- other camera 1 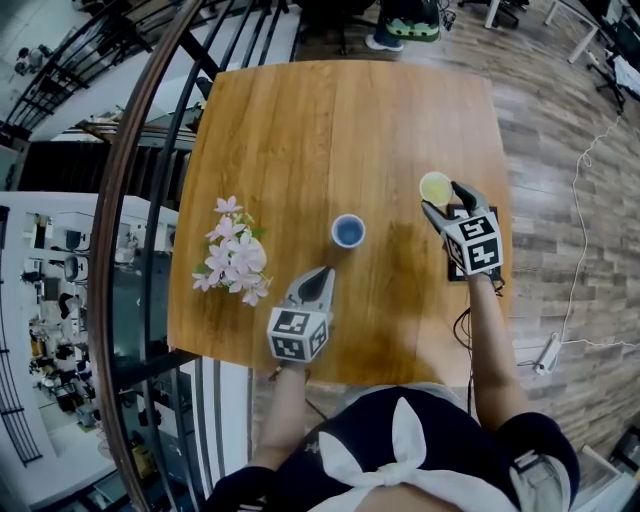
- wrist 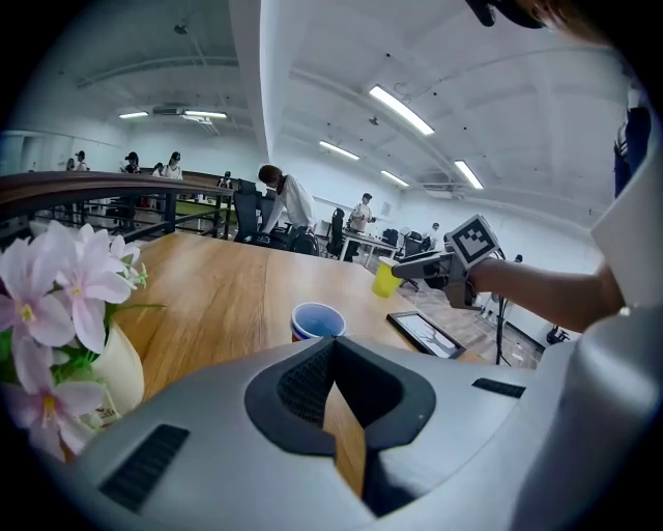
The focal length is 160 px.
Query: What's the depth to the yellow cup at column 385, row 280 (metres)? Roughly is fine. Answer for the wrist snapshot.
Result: The camera is 0.3 m from the yellow cup at column 385, row 280.
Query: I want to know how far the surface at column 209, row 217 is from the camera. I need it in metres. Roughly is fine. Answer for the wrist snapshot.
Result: Looks like 1.7 m.
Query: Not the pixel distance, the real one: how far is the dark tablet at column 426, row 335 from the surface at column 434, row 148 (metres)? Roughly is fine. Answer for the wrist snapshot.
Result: About 4.7 m apart.
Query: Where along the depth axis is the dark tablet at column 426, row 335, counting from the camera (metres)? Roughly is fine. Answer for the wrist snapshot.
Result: Maybe 0.4 m.
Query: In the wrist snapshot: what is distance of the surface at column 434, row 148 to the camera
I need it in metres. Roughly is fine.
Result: The surface at column 434, row 148 sits about 3.0 m away.
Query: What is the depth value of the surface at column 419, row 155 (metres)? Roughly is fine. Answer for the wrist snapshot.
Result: Roughly 3.7 m from the viewpoint.
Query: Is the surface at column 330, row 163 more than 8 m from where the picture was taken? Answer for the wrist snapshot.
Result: No
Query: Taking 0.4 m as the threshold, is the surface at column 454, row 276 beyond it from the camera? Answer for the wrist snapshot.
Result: No
